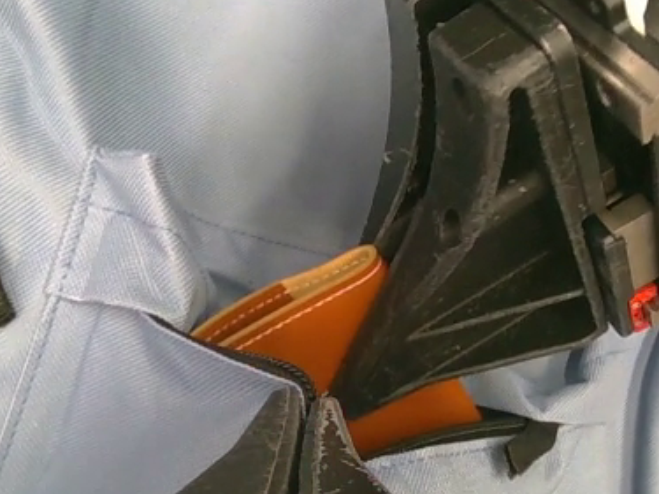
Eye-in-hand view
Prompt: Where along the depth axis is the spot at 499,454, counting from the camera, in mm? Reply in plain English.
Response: The range from the camera to the spot at 499,454 is 221 mm.

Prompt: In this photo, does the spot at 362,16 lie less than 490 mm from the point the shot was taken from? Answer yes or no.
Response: yes

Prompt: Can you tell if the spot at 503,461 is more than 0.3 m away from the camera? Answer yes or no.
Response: no

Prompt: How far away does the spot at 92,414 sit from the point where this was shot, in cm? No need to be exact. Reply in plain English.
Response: The distance between the lens and the spot at 92,414 is 18 cm.

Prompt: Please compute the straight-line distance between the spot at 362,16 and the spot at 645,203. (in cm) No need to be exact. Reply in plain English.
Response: The distance separating the spot at 362,16 and the spot at 645,203 is roughly 12 cm.

